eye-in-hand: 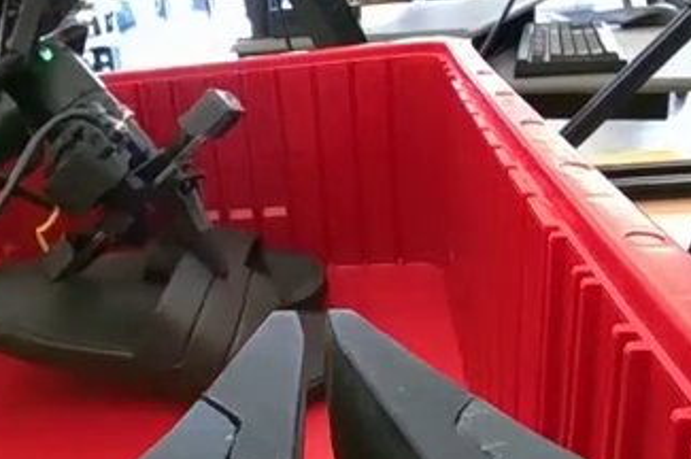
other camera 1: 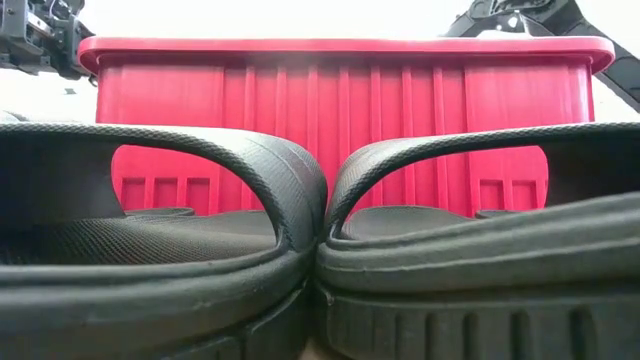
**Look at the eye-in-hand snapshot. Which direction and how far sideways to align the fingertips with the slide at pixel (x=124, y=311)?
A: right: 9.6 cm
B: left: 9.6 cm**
B

